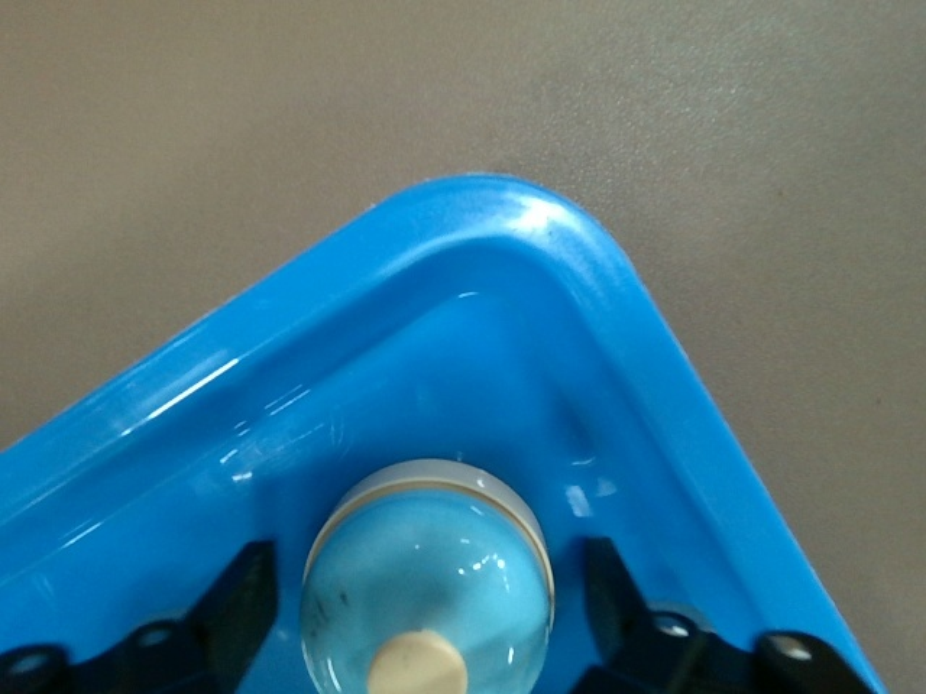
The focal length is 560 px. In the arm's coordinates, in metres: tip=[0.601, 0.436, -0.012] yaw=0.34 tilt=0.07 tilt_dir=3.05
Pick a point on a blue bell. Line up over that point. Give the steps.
Blue bell: pixel (427, 580)
Where the gripper would land: (429, 552)
Error right in the image ≈ 0.005 m
Error up in the image ≈ 0.015 m (measured in the arm's xy plane; from this camera angle, the point appears below the landing spot)
Image right, in the arm's axes = (cos(yaw), sin(yaw)) = (cos(0.34), sin(0.34)) = (0.943, 0.333)
Image up, in the arm's axes = (-sin(yaw), cos(yaw)) = (-0.333, 0.943)
Move = error right × image right + error up × image up = 0.005 × (0.943, 0.333) + 0.015 × (-0.333, 0.943) = (0.000, 0.016) m
Target = tip + move = (0.601, 0.436) + (0.000, 0.016) = (0.601, 0.452) m
Distance to move = √(0.000² + 0.016²) = 0.016 m
Lined up before moving (within 0.02 m)? 0.016 < 0.02, so yes
